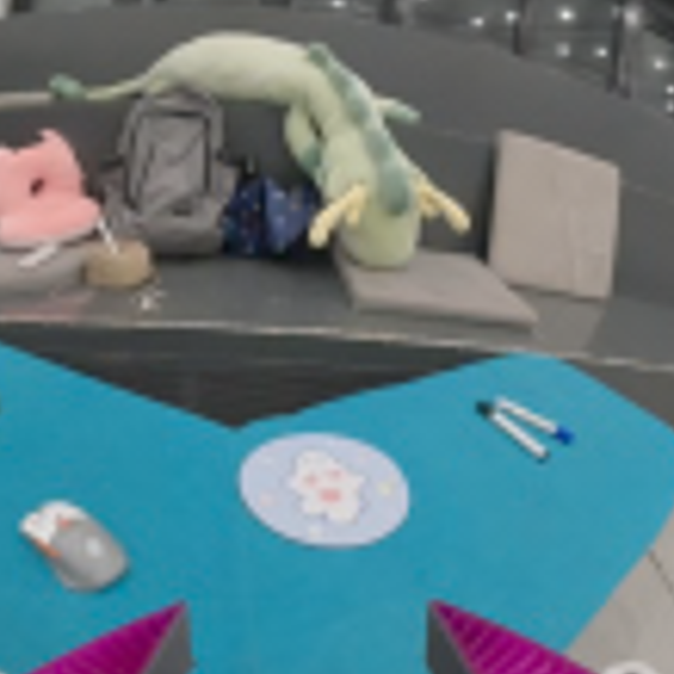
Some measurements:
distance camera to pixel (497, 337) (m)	1.2
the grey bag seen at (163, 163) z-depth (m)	1.3
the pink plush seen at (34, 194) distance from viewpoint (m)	1.3
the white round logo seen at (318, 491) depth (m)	0.6
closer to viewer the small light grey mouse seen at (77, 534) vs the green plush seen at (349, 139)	small light grey mouse
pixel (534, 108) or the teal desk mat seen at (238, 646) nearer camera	teal desk mat seen at (238, 646)
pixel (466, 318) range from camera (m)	1.2
